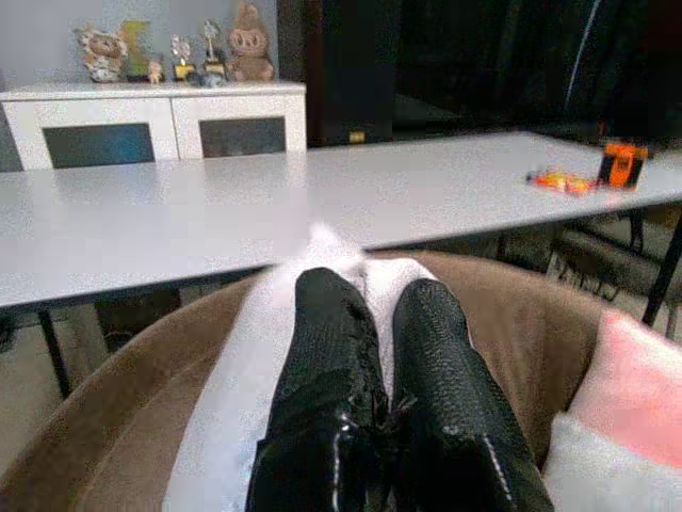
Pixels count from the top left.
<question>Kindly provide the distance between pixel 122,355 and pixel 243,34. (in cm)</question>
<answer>106.7</answer>
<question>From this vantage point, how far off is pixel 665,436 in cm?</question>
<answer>41.9</answer>
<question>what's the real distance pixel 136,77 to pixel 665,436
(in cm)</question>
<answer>140.2</answer>
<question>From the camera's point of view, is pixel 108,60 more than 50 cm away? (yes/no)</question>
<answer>Yes.</answer>
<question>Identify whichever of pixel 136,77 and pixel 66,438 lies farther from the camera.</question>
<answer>pixel 136,77</answer>
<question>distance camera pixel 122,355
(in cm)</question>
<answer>45.9</answer>
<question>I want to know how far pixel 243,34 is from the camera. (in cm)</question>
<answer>123.6</answer>
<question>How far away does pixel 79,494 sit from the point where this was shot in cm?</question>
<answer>35.0</answer>
